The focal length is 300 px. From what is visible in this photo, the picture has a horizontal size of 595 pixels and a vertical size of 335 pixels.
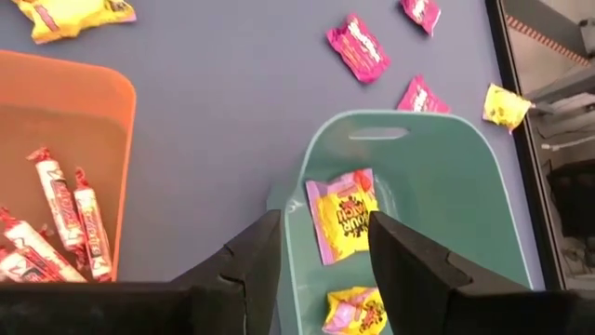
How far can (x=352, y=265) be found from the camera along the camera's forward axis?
303mm

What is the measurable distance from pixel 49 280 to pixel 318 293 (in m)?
0.204

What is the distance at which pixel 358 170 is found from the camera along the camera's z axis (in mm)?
312

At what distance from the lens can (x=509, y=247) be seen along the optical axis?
0.244 meters

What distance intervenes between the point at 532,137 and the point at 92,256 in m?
0.597

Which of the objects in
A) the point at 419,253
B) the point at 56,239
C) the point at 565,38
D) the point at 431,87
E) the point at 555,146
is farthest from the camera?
the point at 565,38

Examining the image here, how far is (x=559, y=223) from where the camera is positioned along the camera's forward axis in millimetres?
2064

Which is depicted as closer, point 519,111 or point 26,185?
point 26,185

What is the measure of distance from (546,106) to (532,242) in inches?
87.49

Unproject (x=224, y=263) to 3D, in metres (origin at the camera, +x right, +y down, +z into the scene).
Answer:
(-0.016, 0.021, 0.065)

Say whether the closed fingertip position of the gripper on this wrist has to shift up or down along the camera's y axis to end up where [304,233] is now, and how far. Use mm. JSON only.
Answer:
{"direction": "down", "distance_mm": 43}

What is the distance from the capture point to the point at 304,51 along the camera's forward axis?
1.125 feet

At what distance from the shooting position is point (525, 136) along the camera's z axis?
1.565 ft

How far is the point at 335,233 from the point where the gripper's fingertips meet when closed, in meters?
0.190

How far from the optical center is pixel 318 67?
13.67 inches

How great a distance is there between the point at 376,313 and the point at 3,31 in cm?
38.5

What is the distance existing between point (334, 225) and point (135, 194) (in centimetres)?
17.7

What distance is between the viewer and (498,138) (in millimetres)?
473

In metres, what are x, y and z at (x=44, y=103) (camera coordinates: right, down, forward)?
(-0.182, -0.046, 0.211)

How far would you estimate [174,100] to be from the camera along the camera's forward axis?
0.878 ft

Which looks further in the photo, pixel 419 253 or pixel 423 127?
pixel 423 127

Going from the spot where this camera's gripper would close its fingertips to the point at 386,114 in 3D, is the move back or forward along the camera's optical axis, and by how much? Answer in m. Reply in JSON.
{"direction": "forward", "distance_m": 0.101}

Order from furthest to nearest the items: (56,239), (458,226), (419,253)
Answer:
1. (458,226)
2. (56,239)
3. (419,253)

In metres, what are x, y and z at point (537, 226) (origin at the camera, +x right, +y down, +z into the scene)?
(0.365, 0.089, 0.456)

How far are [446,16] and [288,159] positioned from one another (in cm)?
38.8

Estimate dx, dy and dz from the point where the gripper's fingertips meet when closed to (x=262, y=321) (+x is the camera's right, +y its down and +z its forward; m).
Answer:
(-0.020, 0.020, -0.033)

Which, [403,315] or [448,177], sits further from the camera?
[448,177]
